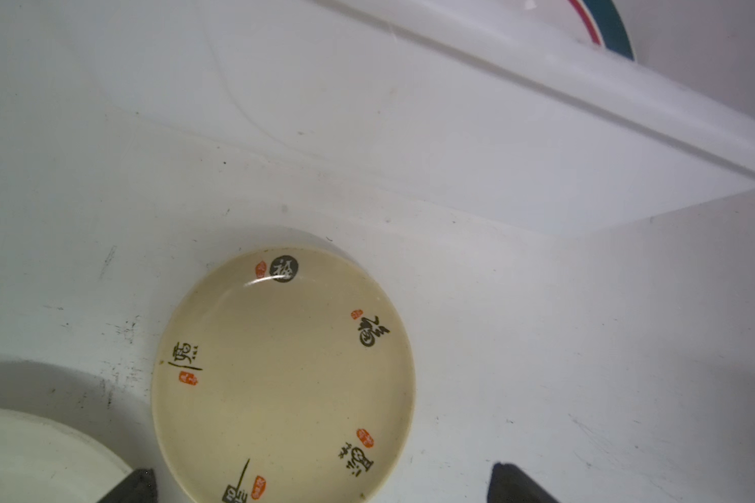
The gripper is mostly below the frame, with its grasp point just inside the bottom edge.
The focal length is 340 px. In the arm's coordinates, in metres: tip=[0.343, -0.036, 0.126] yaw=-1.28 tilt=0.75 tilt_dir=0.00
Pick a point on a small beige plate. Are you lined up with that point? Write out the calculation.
Small beige plate: at (283, 374)
Spot straight below the gripper: (277, 431)
Gap right in the image ~ 0.003 m
Gap up in the image ~ 0.030 m
Image right, in the arm's axes = (cos(yaw), sin(yaw)) = (cos(-1.28), sin(-1.28)) = (0.287, -0.958)
Image up, in the arm's axes = (-sin(yaw), cos(yaw)) = (0.958, 0.287)
Move = gap right * image right + gap up * image up = 0.003 * (0.287, -0.958) + 0.030 * (0.958, 0.287) = (0.030, 0.006) m
Target = tip + move = (0.343, -0.036) + (0.030, 0.006) = (0.373, -0.030) m
Length of the move = sqrt(0.030**2 + 0.006**2) = 0.031 m
Lined up (within 0.02 m)? 0.031 >= 0.02, so no
